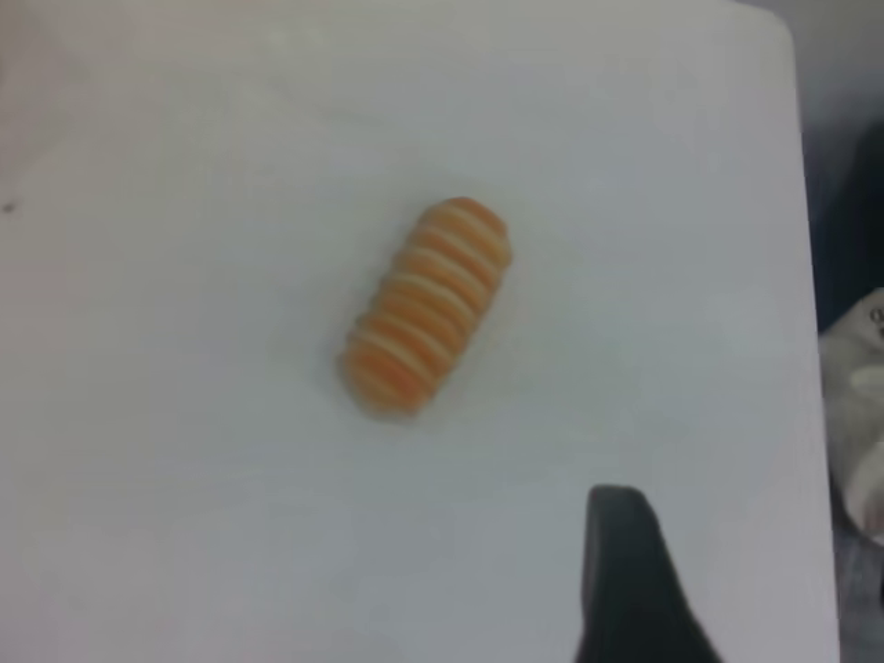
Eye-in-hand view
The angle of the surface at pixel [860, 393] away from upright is 52 degrees.
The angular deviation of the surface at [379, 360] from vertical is 73 degrees.
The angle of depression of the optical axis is 63 degrees.
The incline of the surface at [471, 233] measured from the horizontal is 9 degrees.
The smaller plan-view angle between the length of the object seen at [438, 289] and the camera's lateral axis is 63 degrees.
